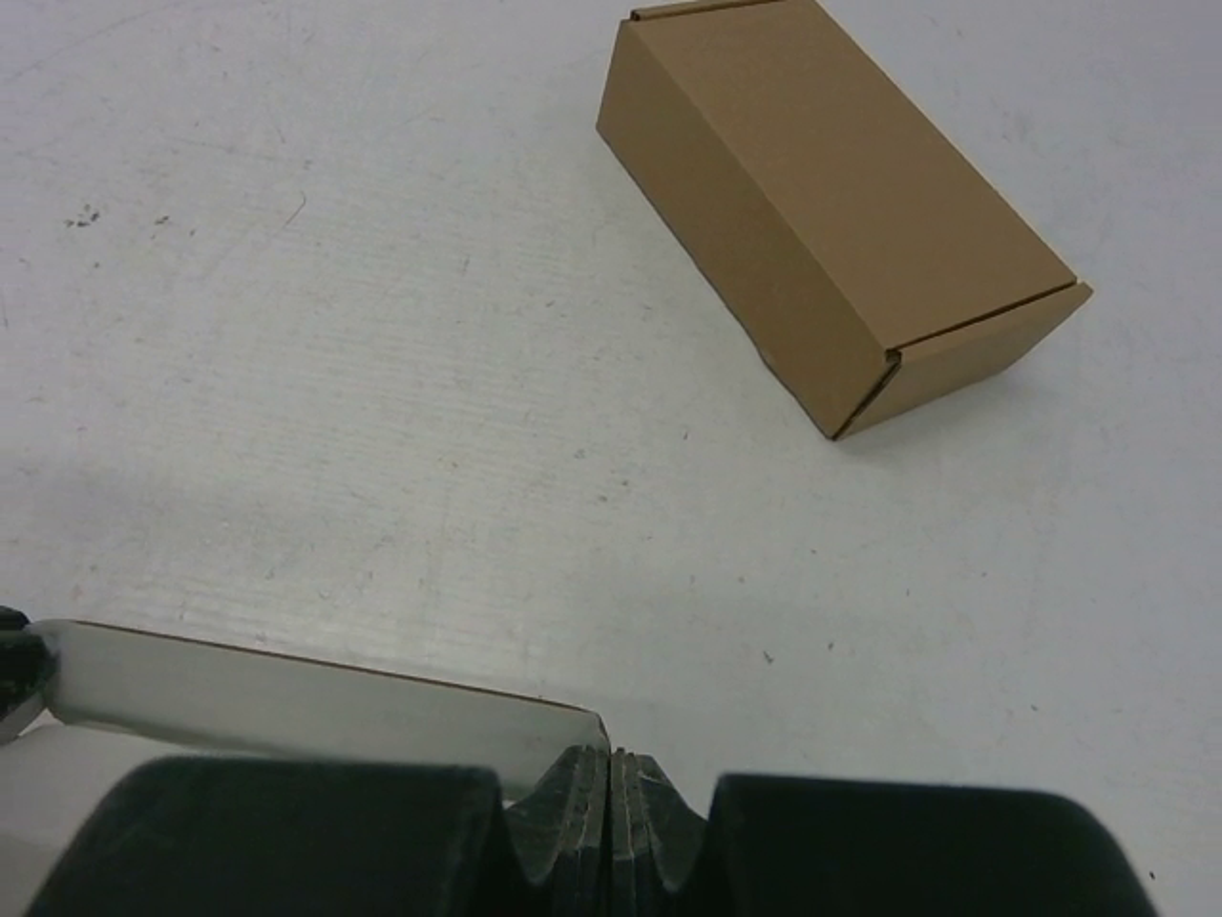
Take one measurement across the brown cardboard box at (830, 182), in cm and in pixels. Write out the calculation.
Actual size ≈ 10.6 cm
Opposite edges: (718, 289), (914, 104)
Apparent size = √((914 - 718)² + (289 - 104)²) = 270 px
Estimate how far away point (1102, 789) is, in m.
0.22
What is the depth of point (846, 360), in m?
0.24
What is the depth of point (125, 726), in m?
0.15
